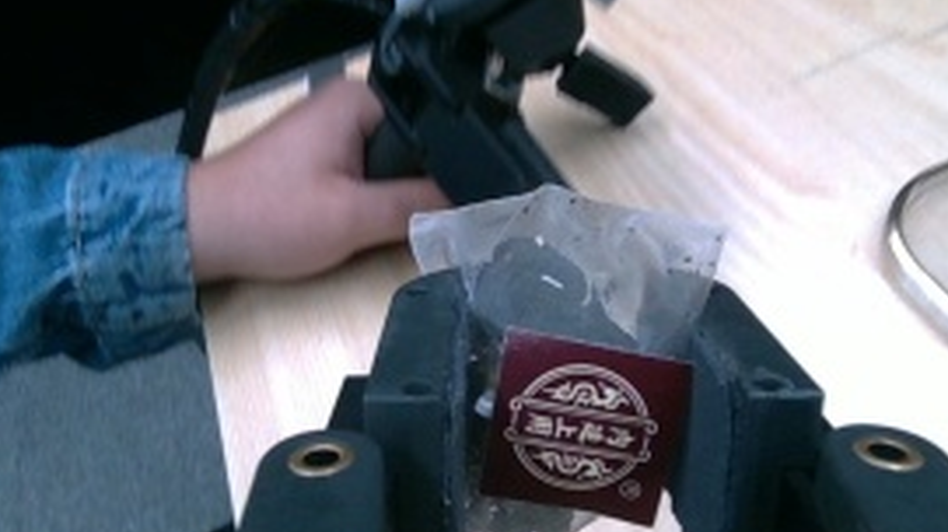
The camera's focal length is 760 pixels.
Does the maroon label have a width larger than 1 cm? Yep.
